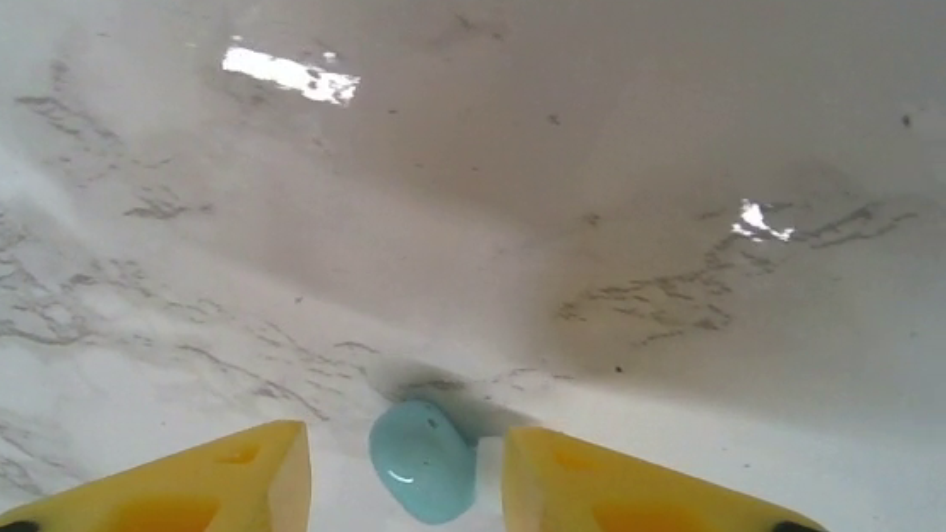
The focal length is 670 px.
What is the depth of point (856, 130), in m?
0.072
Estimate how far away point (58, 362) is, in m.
0.140
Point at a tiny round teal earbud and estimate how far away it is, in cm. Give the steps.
Location: (424, 459)
Edges: (383, 413), (465, 509)
Size in pixels = sqrt((465 - 383)^2 + (509 - 413)^2) = 126 px
Real size: about 2.0 cm
Depth = focal length * real size / size in pixels = 670 * 2.0 / 126 = 10.6 cm
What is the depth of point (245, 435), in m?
0.084
